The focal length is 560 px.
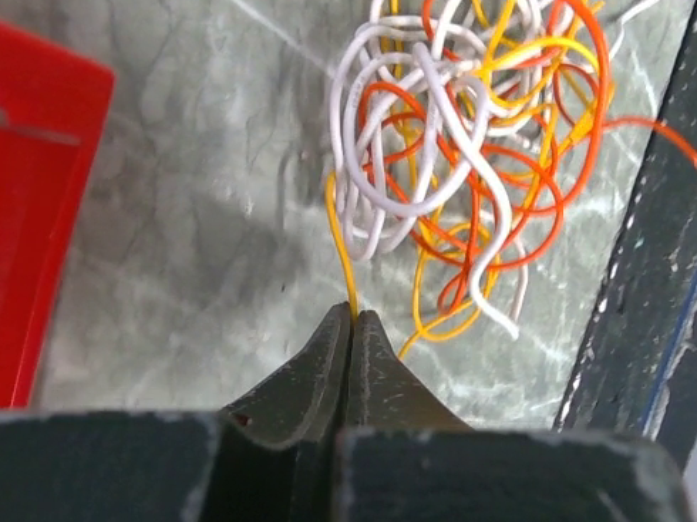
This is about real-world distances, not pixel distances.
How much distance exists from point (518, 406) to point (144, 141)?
18.2cm

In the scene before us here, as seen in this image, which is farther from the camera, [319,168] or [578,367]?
[578,367]

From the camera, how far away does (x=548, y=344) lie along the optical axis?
0.767 feet

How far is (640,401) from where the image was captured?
27.3cm

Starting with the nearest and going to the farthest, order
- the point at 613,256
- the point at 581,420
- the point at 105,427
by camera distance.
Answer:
the point at 105,427 < the point at 613,256 < the point at 581,420

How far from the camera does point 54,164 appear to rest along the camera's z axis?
0.105 metres

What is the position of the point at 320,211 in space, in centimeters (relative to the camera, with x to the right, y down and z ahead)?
(-0.8, -1.5, 17.0)

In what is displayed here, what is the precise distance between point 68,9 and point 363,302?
115 mm

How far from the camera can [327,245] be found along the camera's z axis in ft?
0.573

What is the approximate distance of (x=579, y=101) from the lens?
19.8cm

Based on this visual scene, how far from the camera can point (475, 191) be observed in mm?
176

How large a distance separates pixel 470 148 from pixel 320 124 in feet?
0.195

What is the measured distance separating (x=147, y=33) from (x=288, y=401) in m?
0.100

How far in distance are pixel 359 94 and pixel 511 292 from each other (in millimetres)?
111

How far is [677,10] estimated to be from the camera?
0.209m

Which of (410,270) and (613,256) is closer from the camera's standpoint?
(410,270)

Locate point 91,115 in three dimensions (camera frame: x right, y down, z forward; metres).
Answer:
(-0.049, -0.028, 0.108)

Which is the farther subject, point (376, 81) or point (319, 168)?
point (319, 168)

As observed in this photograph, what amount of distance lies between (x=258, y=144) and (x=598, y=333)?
17.6cm

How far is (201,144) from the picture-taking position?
0.150 meters

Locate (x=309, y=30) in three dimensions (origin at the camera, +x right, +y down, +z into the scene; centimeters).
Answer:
(-1.1, -6.3, 15.3)

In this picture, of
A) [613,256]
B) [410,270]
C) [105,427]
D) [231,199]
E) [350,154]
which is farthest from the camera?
[613,256]

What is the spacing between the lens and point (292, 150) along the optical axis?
0.161 m
